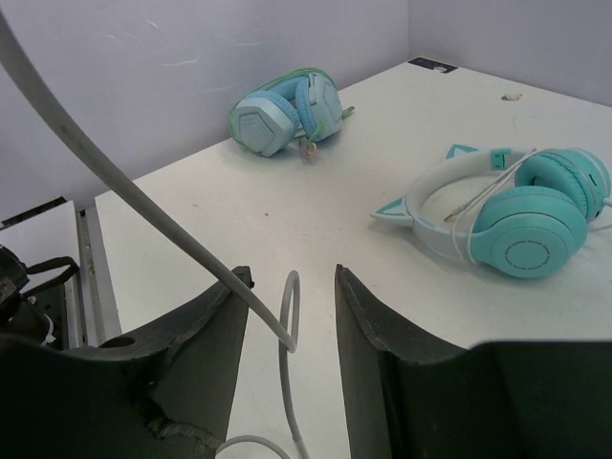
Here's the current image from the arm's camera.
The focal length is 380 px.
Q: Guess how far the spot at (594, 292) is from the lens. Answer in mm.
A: 325
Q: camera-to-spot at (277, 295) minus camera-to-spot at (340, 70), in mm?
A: -362
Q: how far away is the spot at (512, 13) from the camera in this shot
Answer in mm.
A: 586
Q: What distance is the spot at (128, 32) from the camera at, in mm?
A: 550
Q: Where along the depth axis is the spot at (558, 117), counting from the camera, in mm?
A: 529
